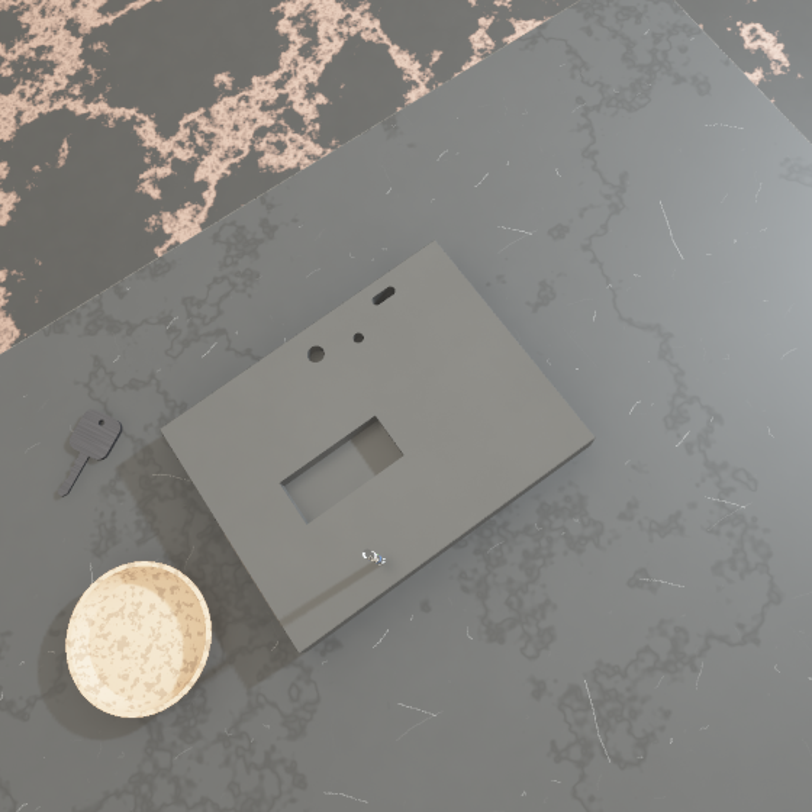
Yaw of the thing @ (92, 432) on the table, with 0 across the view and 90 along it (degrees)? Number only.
64
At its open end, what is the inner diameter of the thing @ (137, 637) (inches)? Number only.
3.0
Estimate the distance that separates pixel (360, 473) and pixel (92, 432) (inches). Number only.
6.7
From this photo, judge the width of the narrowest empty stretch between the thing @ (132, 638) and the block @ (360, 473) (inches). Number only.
1.2
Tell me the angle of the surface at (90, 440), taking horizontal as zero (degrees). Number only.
0
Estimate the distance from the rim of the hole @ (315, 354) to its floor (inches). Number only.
0.3
